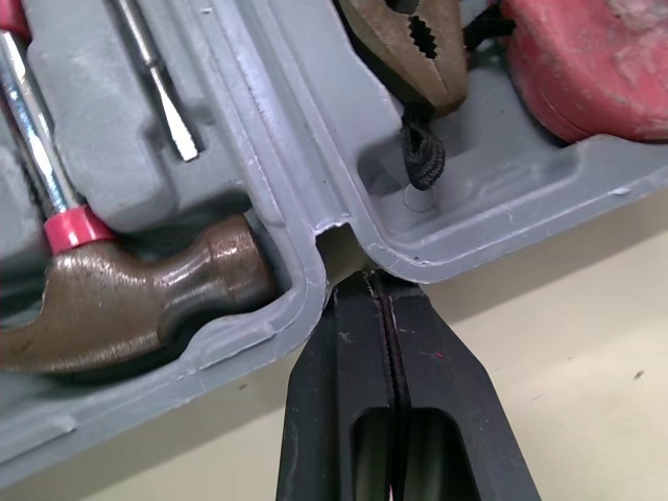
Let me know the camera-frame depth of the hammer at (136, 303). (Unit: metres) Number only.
0.089

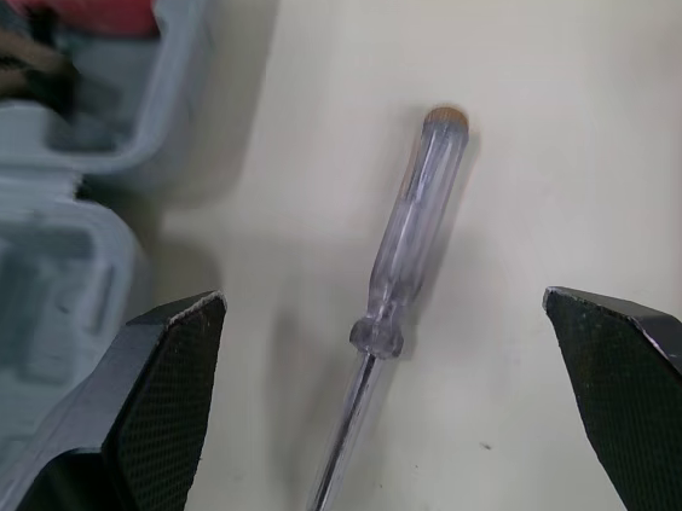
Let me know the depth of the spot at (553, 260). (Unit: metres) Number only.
0.122

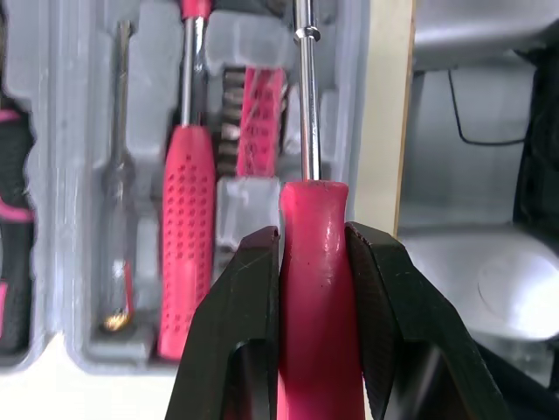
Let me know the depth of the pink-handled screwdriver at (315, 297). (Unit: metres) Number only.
0.077

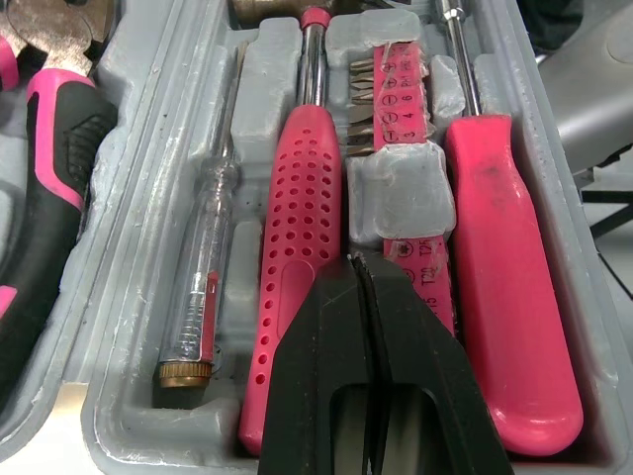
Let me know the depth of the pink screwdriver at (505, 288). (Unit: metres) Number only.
0.096

